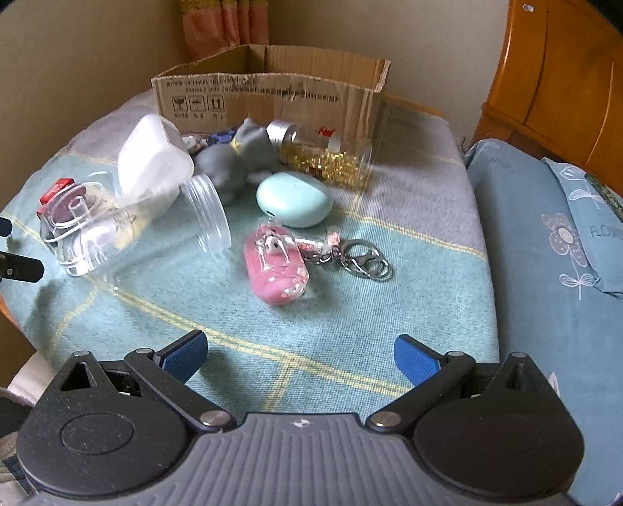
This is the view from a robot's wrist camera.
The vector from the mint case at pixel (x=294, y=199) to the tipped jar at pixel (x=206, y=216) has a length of 2.7 inches.
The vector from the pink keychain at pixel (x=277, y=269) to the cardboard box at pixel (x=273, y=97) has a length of 7.2 inches.
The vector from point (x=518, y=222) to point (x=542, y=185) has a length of 9.4 inches.
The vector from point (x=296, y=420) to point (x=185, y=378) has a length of 2.9 inches.
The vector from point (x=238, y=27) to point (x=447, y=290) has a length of 32.6 inches.
